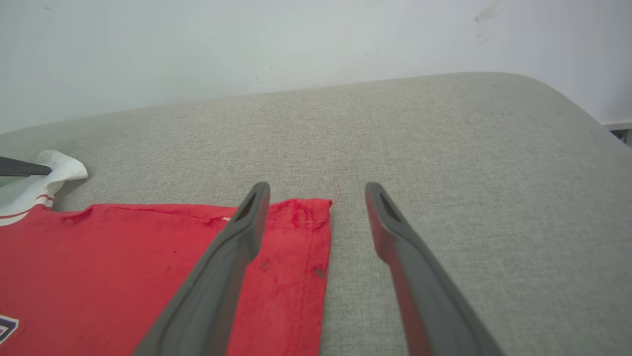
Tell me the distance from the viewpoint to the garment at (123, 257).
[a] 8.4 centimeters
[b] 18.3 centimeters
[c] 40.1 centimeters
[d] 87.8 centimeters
b
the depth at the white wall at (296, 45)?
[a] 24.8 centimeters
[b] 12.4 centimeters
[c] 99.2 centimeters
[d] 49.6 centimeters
d
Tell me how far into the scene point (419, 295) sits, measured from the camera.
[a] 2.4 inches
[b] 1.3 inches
a
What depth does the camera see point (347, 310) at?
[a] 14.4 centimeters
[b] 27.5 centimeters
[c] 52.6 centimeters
a
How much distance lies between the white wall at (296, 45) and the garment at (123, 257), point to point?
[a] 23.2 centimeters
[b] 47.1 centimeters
b
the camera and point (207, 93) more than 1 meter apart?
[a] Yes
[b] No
b
